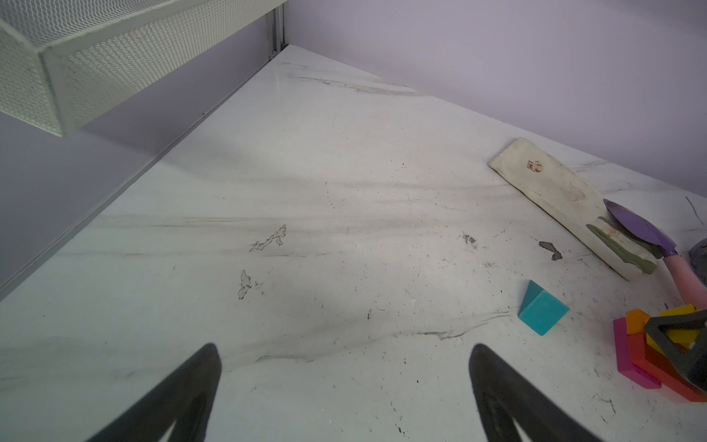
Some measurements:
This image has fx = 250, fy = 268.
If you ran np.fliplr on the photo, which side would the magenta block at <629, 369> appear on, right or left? left
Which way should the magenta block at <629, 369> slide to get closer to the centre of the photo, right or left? left
